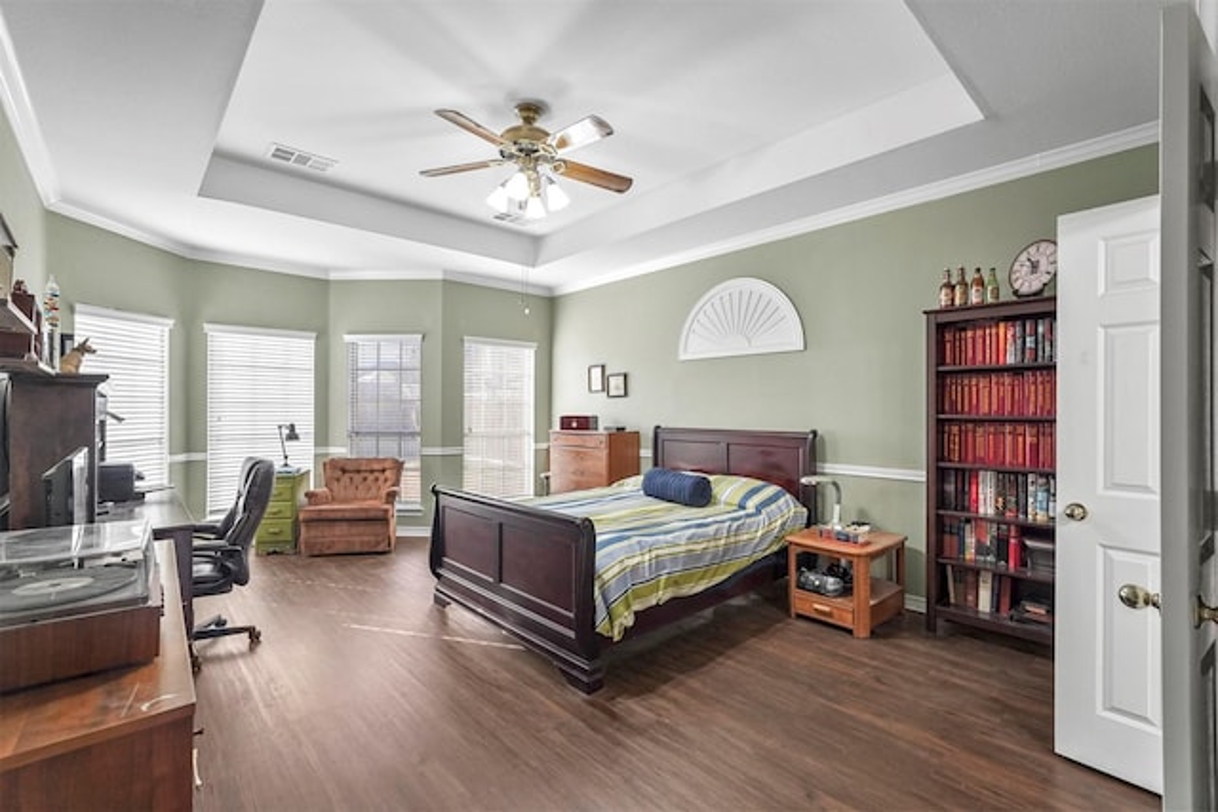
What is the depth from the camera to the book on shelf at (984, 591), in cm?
333.1
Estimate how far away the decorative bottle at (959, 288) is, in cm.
343.0
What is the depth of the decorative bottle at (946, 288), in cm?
345.9
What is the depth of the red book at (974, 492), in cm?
337.7
